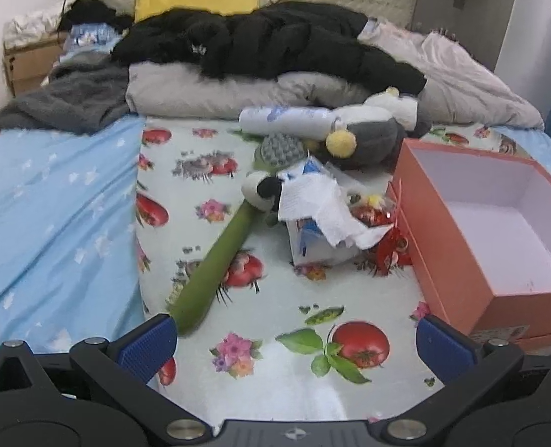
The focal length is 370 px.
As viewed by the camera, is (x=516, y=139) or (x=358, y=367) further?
(x=516, y=139)

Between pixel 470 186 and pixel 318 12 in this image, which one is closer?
pixel 470 186

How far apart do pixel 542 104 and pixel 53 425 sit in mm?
2908

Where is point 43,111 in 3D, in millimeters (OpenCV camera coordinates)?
(-572, -275, 763)

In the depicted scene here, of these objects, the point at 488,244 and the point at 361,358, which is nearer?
the point at 361,358

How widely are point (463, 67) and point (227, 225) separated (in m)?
1.24

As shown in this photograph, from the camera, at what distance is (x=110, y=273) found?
461 millimetres

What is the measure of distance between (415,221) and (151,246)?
37.6 centimetres

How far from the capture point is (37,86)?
4.921 ft

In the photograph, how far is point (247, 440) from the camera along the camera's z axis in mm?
56

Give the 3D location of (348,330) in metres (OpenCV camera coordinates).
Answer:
(0.087, 0.129, 0.432)

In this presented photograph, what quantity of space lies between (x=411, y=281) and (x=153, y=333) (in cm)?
45.5

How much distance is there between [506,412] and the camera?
0.181 feet

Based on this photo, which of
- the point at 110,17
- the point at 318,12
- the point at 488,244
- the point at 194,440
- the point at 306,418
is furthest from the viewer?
the point at 110,17

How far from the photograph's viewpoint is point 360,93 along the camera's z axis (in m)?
0.85

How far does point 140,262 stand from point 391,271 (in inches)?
13.45

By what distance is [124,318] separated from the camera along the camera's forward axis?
1.344 feet

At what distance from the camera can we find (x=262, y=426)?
0.06 m

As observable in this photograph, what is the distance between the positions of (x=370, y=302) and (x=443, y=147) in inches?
12.25

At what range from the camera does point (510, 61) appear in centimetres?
180.7

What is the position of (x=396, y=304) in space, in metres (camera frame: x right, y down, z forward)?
(0.160, 0.107, 0.470)

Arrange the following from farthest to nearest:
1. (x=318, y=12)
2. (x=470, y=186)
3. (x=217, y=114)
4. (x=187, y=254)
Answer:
1. (x=318, y=12)
2. (x=217, y=114)
3. (x=470, y=186)
4. (x=187, y=254)

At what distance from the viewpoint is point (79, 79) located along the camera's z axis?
89.0 cm
